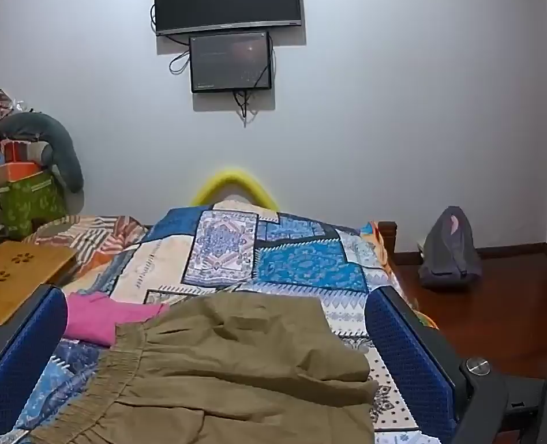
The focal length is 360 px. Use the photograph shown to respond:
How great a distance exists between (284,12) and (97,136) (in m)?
1.216

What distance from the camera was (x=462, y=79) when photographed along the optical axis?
5.381 ft

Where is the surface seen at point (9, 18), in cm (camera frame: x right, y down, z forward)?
(-162.8, -128.2, 151.5)

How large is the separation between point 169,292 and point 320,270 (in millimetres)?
349

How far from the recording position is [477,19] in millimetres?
1516

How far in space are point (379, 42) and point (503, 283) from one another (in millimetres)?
1458

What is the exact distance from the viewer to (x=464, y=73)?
1628 millimetres

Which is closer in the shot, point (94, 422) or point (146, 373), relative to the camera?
point (94, 422)

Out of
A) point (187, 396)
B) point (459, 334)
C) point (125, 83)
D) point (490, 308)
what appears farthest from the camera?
point (125, 83)

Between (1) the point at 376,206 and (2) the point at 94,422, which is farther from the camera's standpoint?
(1) the point at 376,206

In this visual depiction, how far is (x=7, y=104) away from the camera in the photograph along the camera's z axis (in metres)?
1.645

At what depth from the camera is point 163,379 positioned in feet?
1.363

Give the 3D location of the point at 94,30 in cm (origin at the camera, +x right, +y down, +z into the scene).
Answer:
(-95.5, -105.7, 157.5)

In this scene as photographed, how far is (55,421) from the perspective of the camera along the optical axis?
0.298 meters

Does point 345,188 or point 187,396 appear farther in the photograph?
point 345,188

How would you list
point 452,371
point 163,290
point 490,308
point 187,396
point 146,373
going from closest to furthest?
point 452,371, point 187,396, point 146,373, point 163,290, point 490,308

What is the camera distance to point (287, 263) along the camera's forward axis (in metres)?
0.840

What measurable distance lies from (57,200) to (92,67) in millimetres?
798

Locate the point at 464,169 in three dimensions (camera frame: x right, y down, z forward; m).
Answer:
(1.101, -0.270, 1.809)

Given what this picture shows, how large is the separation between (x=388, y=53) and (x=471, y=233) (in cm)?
105.8

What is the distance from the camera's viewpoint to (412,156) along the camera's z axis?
5.881ft

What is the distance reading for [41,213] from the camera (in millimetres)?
1621

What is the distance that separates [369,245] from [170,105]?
1307 mm
